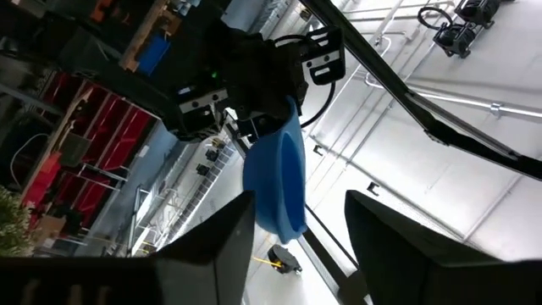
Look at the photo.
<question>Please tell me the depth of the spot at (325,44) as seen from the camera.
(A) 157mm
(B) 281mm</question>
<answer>B</answer>
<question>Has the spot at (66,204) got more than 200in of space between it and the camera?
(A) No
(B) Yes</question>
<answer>A</answer>
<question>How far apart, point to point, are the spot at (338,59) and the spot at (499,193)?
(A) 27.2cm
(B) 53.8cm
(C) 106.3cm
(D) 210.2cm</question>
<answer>D</answer>
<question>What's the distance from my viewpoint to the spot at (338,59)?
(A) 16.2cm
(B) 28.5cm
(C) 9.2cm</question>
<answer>B</answer>
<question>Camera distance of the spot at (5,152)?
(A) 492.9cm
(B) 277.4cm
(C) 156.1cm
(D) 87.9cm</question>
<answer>B</answer>
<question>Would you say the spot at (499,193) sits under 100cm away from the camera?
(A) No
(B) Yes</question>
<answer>A</answer>
